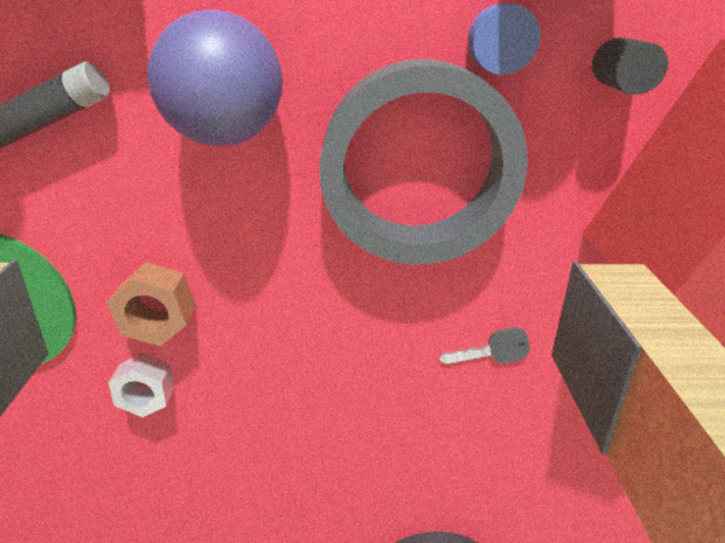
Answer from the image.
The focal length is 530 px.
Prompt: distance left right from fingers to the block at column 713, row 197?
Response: 158mm to the right.

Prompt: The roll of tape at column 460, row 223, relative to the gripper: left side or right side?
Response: Right.

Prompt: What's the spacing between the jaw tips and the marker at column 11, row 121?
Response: 218mm.

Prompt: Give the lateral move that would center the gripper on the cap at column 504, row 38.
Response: 79mm to the right.

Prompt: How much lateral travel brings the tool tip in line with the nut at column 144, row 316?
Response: 109mm to the left.

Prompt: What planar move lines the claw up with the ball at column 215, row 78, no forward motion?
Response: 41mm to the left, then 21mm up.

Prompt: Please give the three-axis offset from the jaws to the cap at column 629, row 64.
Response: 131mm to the right, then 22mm up, then 148mm forward.

